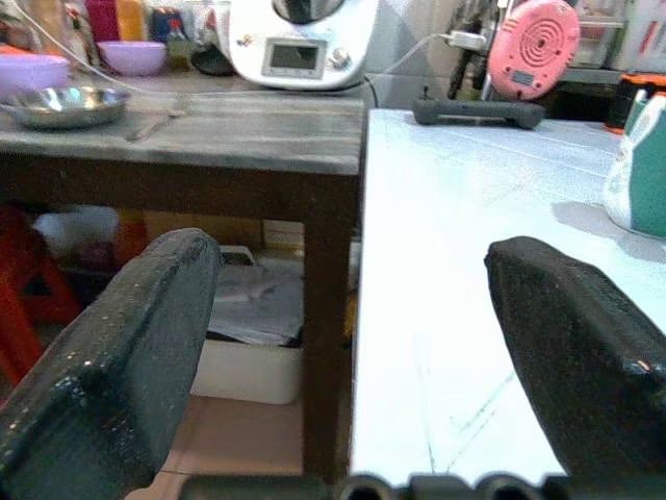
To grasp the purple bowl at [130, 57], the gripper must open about 72 millimetres.
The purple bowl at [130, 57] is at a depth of 908 millimetres.
